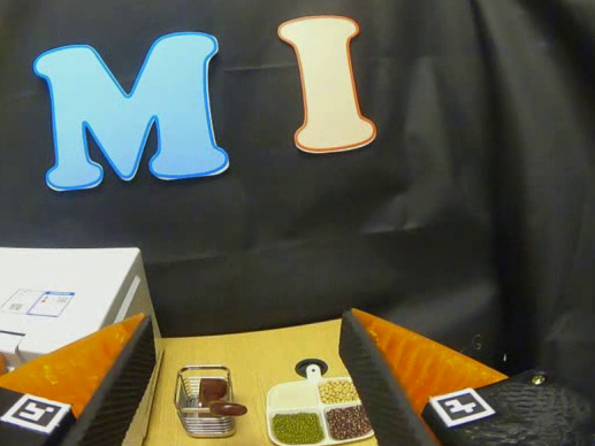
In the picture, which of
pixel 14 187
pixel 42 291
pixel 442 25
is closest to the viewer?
pixel 42 291

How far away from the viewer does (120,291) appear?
40.9cm

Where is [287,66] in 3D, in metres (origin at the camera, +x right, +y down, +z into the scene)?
(-0.012, -0.304, 0.581)

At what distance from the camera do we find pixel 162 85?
1.740 ft

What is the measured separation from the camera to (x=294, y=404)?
460 mm

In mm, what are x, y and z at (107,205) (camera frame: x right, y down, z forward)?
(-315, -26, 557)

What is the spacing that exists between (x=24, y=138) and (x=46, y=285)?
0.312 m

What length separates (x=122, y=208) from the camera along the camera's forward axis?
0.566m

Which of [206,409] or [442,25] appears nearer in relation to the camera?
[206,409]

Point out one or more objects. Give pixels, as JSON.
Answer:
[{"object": "wire basket", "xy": [203, 402]}]

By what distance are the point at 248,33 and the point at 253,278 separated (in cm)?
49.1

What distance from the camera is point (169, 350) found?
0.590 metres

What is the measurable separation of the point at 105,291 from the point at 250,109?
39.7cm

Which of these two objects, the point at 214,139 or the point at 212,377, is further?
the point at 214,139

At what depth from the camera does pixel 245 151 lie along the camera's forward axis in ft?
1.963

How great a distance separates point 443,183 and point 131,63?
0.626 m

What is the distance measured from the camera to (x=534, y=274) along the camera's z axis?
607 millimetres

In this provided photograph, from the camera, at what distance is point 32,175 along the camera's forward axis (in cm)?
50.5
